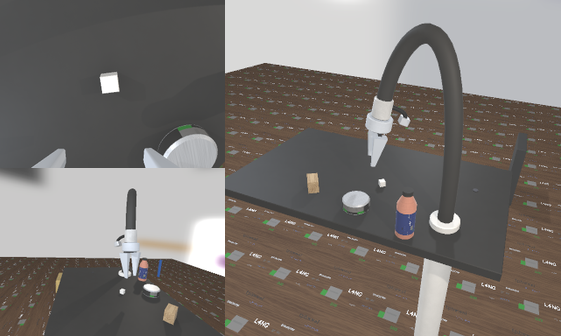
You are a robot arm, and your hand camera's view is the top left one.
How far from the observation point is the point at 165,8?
0.690 feet

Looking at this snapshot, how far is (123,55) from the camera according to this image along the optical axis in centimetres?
22.6

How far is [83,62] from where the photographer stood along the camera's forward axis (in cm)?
22.9

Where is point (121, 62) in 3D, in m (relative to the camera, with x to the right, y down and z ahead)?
(0.011, -0.026, 0.228)

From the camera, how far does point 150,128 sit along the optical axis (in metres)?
0.251

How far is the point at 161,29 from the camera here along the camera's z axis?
21.7 centimetres

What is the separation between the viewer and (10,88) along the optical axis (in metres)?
0.238

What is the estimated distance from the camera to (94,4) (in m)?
0.210

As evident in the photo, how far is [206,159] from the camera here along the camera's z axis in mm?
224

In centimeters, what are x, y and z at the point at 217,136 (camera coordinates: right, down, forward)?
(16.2, 7.6, 25.4)

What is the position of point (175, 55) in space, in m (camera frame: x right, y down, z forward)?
(0.078, -0.036, 0.225)

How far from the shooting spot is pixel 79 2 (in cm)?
21.0
